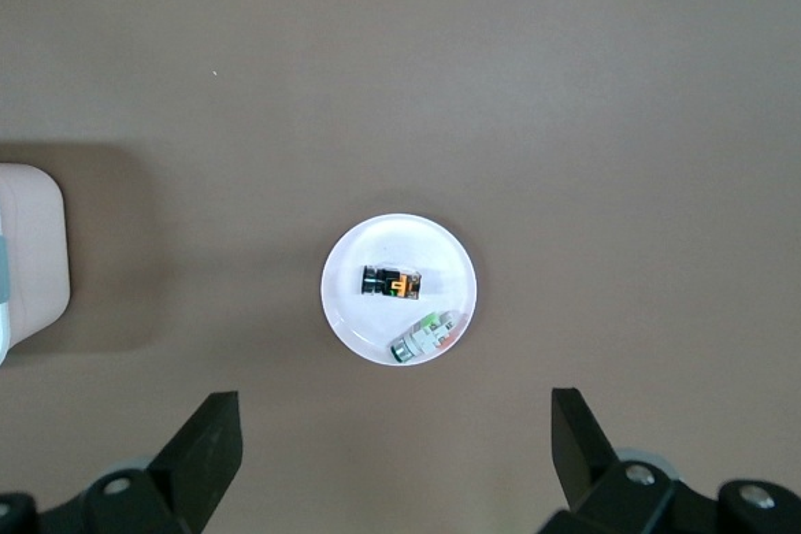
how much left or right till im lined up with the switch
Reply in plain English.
It comes to 1.1 in left.
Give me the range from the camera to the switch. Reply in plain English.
Around 24.0 in.
